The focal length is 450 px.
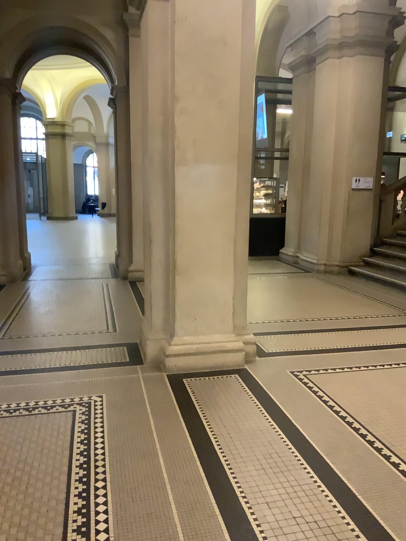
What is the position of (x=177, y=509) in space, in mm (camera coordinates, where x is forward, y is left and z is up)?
(2158, 117, -1172)

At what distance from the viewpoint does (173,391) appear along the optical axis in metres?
3.46

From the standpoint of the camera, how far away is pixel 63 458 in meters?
2.56

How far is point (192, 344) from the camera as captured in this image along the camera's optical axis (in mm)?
3889

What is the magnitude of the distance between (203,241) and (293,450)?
5.87 feet

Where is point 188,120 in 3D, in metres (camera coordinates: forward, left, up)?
(3.59, 0.11, 1.15)

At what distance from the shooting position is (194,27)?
3.50 m

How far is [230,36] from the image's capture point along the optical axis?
366 cm

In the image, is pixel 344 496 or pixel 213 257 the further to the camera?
pixel 213 257

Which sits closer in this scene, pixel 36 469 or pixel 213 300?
pixel 36 469

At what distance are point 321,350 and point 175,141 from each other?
94.0 inches

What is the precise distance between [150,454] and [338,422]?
126cm

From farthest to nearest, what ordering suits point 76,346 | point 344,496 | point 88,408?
point 76,346 → point 88,408 → point 344,496

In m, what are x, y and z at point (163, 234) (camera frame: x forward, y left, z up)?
(3.77, 0.33, 0.25)

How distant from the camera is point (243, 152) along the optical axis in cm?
392

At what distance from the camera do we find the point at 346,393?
11.2 ft

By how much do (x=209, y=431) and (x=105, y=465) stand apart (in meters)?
0.69

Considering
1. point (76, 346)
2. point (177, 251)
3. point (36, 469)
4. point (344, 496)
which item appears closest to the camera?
point (344, 496)

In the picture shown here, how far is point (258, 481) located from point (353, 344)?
97.1 inches

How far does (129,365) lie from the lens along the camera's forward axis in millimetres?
3953

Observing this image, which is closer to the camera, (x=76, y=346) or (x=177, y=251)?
(x=177, y=251)

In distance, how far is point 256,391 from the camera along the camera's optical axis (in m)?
3.48

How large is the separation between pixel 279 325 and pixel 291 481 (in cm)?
261
